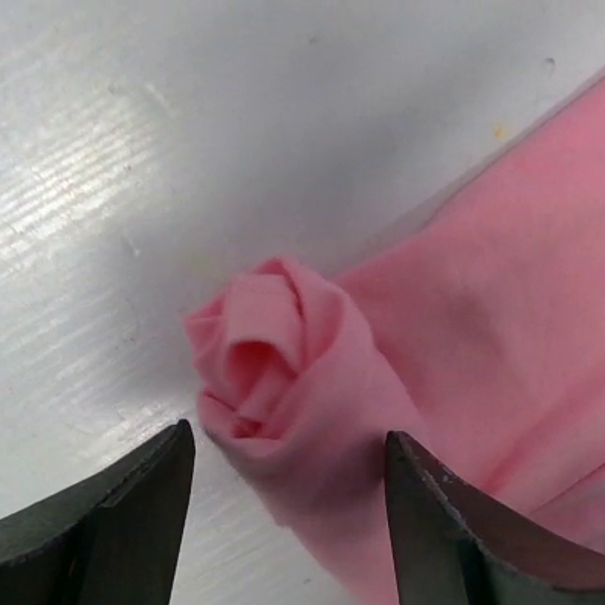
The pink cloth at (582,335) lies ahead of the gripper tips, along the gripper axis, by 4.9cm.
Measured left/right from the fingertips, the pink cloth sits 9.1cm to the right.
